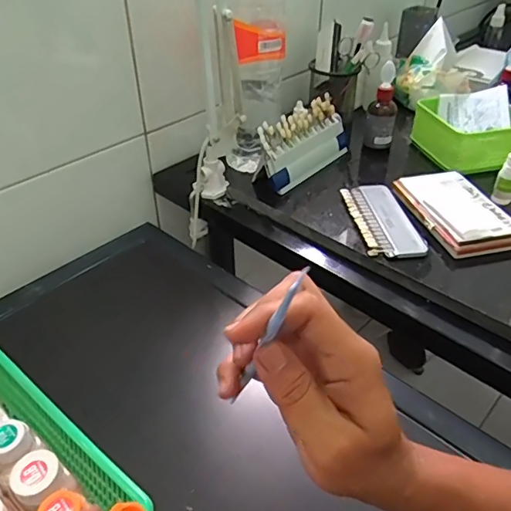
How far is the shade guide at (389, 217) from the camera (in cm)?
59.9
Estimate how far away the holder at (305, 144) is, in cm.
68.0
